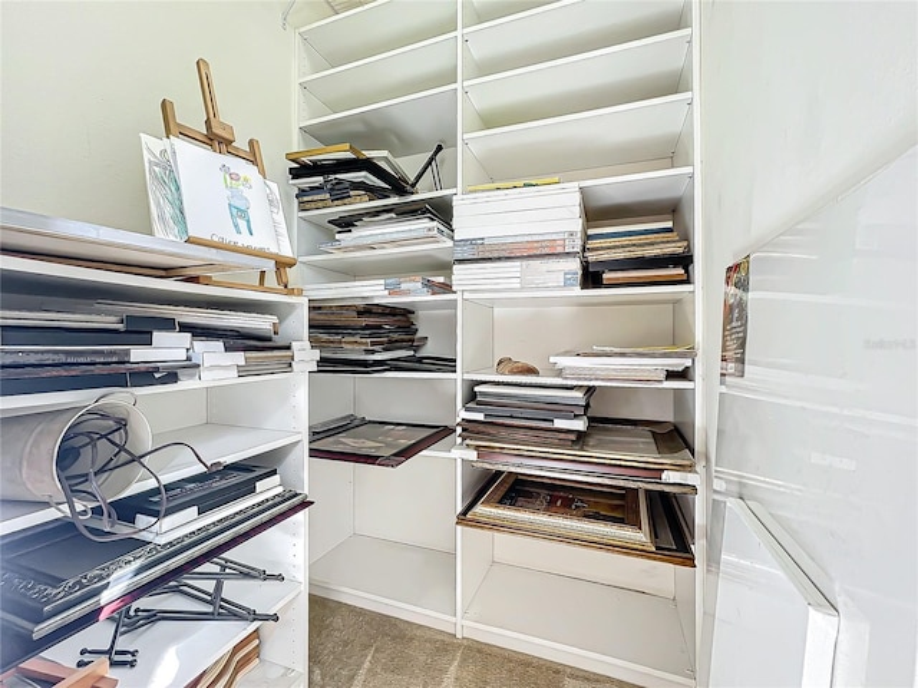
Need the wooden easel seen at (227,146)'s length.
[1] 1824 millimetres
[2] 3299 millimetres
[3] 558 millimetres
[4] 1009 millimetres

[3] 558 millimetres

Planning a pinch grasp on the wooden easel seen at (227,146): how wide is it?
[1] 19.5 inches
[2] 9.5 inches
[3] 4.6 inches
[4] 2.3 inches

[2] 9.5 inches

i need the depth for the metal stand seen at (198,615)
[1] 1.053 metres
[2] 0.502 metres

[1] 1.053 metres

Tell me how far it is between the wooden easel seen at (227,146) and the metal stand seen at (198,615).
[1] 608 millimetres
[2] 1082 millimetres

[2] 1082 millimetres

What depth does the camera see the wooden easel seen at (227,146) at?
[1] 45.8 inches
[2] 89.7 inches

[1] 45.8 inches

